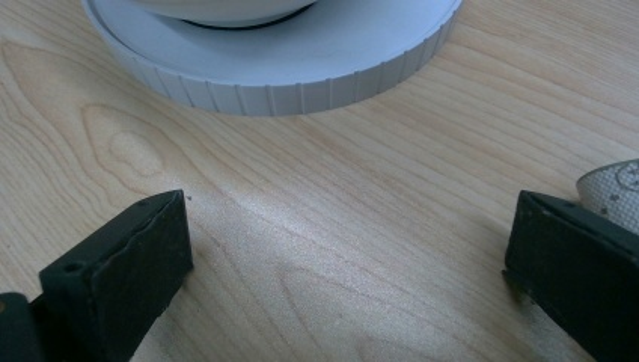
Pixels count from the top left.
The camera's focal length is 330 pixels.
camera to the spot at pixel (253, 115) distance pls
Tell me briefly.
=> The camera sees the spot at pixel (253, 115) at a depth of 11.9 centimetres.
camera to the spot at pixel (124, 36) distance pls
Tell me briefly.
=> The camera sees the spot at pixel (124, 36) at a depth of 12.1 centimetres.
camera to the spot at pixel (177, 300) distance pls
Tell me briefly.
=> The camera sees the spot at pixel (177, 300) at a depth of 9.1 centimetres.
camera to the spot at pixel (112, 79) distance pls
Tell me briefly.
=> The camera sees the spot at pixel (112, 79) at a depth of 12.9 centimetres.
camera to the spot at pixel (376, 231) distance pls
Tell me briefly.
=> The camera sees the spot at pixel (376, 231) at a depth of 10.0 centimetres.
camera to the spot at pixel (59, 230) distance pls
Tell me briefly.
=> The camera sees the spot at pixel (59, 230) at a depth of 10.1 centimetres.
